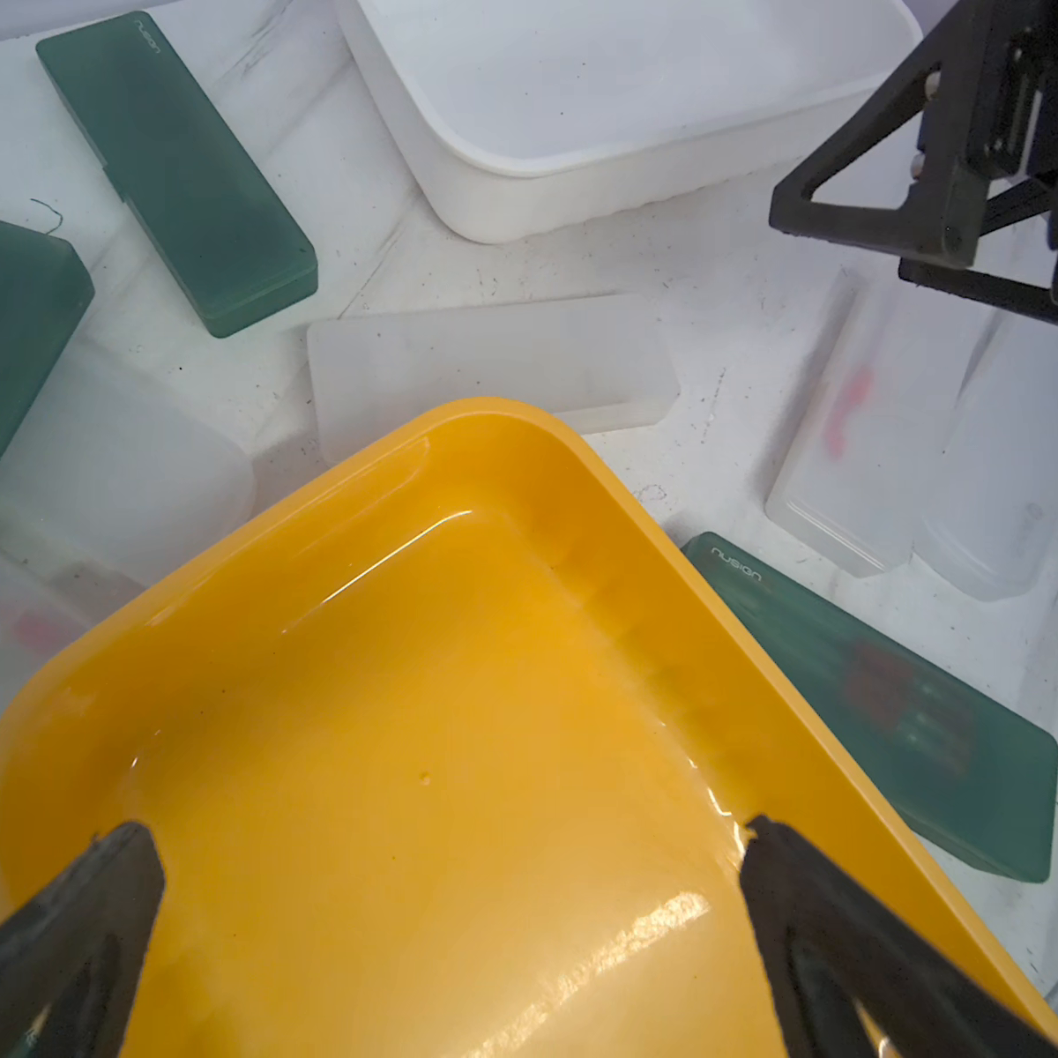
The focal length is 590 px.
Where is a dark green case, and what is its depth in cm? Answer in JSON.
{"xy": [225, 233], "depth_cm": 31.6}
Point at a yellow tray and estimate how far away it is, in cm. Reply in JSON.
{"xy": [443, 729], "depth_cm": 26.8}
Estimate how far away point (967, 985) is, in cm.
6.4
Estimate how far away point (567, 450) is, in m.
0.249
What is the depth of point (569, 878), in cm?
25.7
